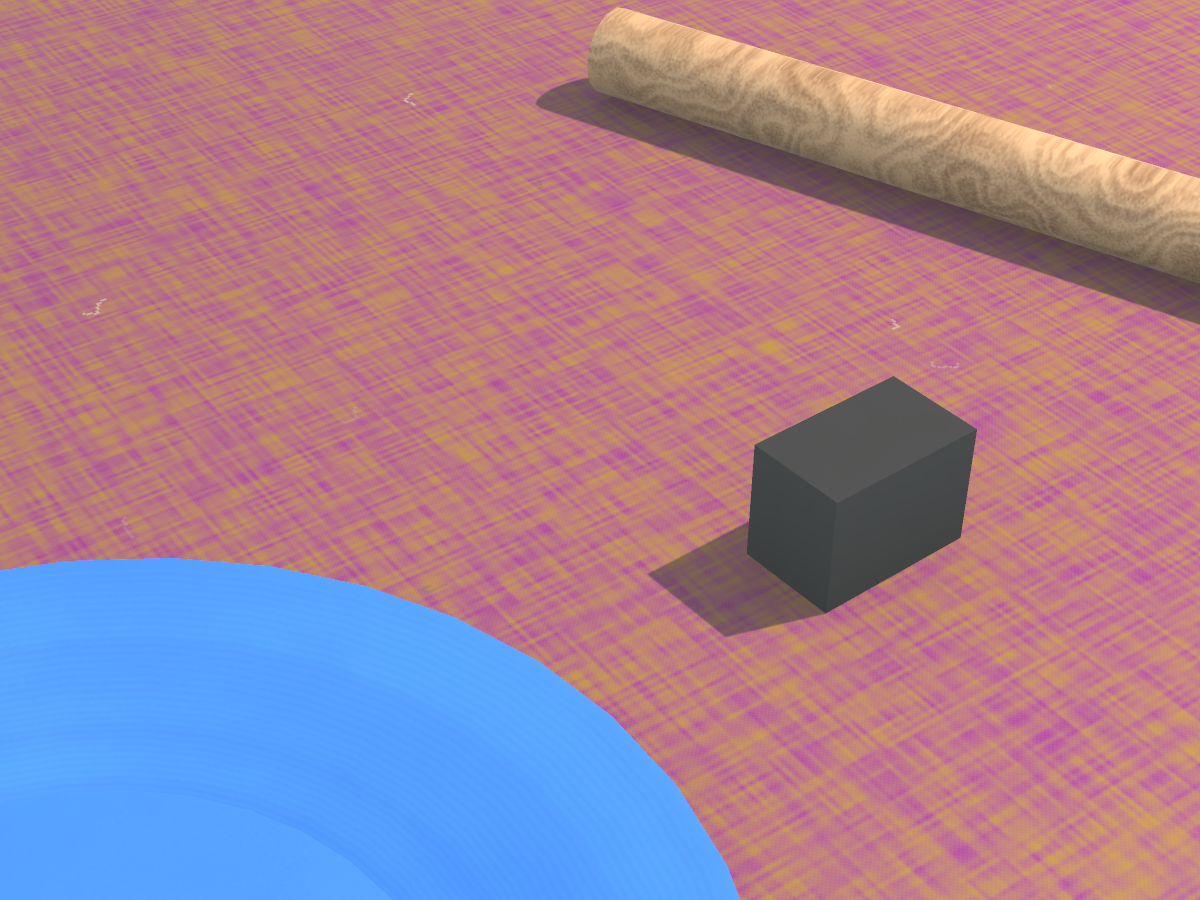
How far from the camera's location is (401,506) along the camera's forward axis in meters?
0.445

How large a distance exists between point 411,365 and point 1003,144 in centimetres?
16.5

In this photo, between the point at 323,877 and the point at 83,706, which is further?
the point at 83,706

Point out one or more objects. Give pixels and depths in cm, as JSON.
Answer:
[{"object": "block", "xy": [859, 492], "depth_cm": 40.5}]

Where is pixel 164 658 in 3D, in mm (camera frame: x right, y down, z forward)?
(-82, 39, 387)

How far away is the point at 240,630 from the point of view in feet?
1.282

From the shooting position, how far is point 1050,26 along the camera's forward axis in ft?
2.098

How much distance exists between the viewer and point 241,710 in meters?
0.380

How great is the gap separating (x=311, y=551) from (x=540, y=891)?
11.4 cm

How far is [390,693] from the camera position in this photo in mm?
379

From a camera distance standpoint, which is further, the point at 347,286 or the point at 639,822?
the point at 347,286

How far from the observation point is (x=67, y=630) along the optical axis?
1.281ft

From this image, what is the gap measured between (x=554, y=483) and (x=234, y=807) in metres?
0.115

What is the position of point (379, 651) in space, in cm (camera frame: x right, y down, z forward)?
(-4.1, 3.8, 38.5)

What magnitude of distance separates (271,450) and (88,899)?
134 millimetres

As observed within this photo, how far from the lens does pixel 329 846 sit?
362 mm

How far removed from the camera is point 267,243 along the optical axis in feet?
1.742

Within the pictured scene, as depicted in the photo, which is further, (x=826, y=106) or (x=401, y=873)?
(x=826, y=106)
